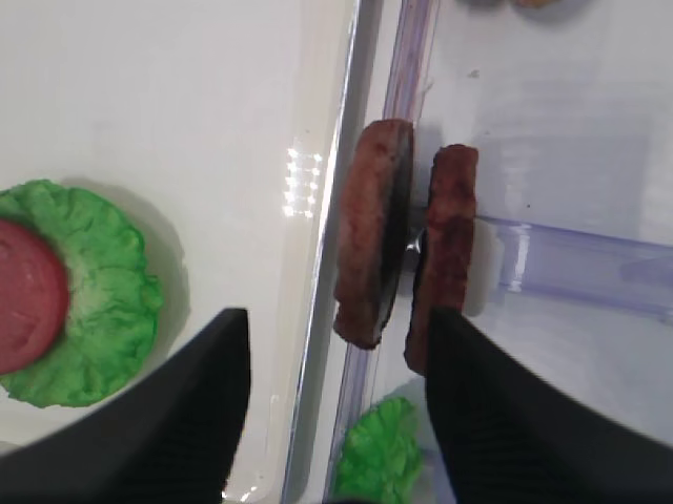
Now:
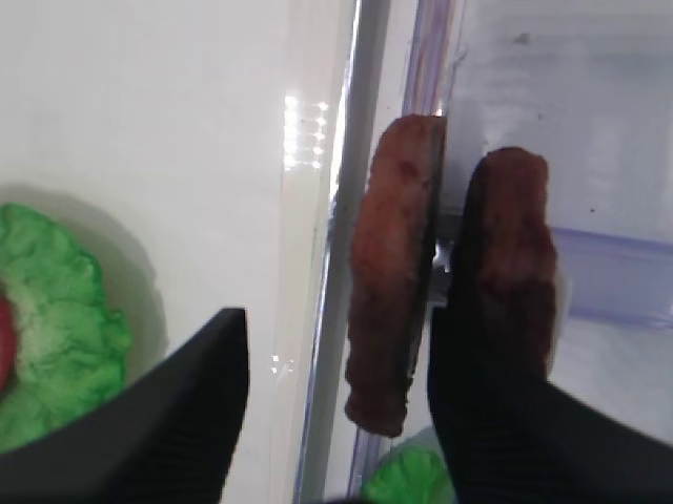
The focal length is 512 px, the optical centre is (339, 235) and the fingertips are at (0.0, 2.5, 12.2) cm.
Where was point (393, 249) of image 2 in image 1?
[368, 197]
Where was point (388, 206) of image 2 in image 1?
[365, 171]
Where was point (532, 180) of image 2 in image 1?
[465, 160]
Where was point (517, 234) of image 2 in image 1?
[452, 190]
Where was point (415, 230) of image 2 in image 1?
[384, 187]
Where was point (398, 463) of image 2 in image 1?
[375, 413]
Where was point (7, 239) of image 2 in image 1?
[70, 216]
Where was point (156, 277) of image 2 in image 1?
[184, 256]
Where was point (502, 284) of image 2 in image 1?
[439, 218]
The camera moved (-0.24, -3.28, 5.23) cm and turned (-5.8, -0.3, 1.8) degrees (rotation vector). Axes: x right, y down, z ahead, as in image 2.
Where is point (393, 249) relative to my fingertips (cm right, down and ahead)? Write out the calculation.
Same point in image 1: (368, 197)
Lens distortion: small
With the camera's turn undone = (368, 197) rotated by (5.8, 0.3, -1.8) degrees = (369, 143)
Parallax in y = 143 - 249 = -106 px
Pixels from centre = 143 - 235 = -92 px
Depth = (focal length * move down - pixels from centre * move ahead) / parallax = (512 * (-3.28) - (-92) * 5.23) / (-106) = (-1679.36 - (-481.16)) / (-106) = -1198.2 / (-106) = 11.3 cm
Right of the camera = (x - centre x) * depth / focal length = (393 - 339) * 11.3 / 512 = 1.2 cm
Down from the camera = (y - centre y) * depth / focal length = (249 - 235) * 11.3 / 512 = 0.3 cm
Offset = (right, down, depth) - fingertips = (1.2, 0.3, 11.3) - (0.0, 2.5, 12.2) = (1.2, -2.2, -0.9) cm
Between the fingers? no
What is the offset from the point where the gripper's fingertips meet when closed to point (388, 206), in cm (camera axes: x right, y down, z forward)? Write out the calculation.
Same point in image 1: (365, 171)
Lens distortion: small
With the camera's turn undone = (365, 171) rotated by (5.8, 0.3, -1.8) degrees = (365, 117)
Parallax in y = 117 - 206 = -89 px
Pixels from centre = 117 - 235 = -118 px
Depth = (focal length * move down - pixels from centre * move ahead) / parallax = (512 * (-3.28) - (-118) * 5.23) / (-89) = (-1679.36 - (-617.14)) / (-89) = -1062.22 / (-89) = 11.9 cm
Right of the camera = (x - centre x) * depth / focal length = (388 - 339) * 11.9 / 512 = 1.1 cm
Down from the camera = (y - centre y) * depth / focal length = (206 - 235) * 11.9 / 512 = -0.7 cm
Offset = (right, down, depth) - fingertips = (1.1, -0.7, 11.9) - (0.0, 2.5, 12.2) = (1.1, -3.2, -0.3) cm
Between the fingers? no
